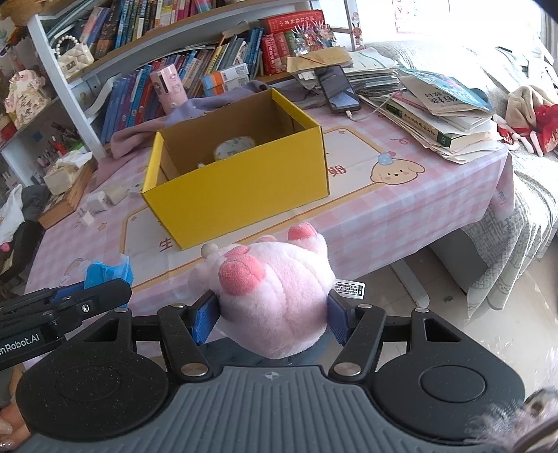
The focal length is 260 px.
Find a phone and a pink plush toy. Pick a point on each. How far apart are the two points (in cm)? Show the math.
Phone: pixel (337, 89), depth ≈ 56.5 cm
Pink plush toy: pixel (276, 289), depth ≈ 11.2 cm
Gap in the image plane ≈ 41.5 cm
Depth gap = 56.5 − 11.2 = 45.3 cm
Distance = √(gap in the image plane² + depth gap²) = √(41.5² + 45.3²) = 61.4 cm
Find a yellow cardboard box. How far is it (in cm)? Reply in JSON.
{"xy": [244, 195], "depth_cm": 34.8}
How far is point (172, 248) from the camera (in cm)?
39.6
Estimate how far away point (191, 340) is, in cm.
7.0
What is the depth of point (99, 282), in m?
0.165
